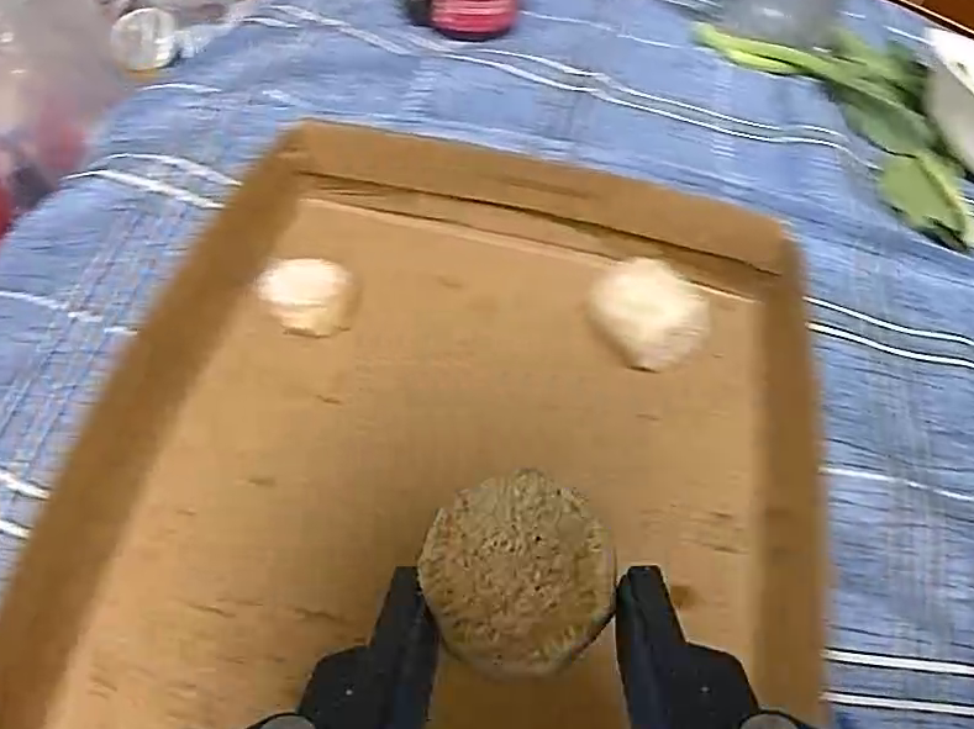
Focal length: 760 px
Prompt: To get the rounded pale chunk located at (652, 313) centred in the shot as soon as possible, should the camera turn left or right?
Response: right

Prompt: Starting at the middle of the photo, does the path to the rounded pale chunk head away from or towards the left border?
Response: away from

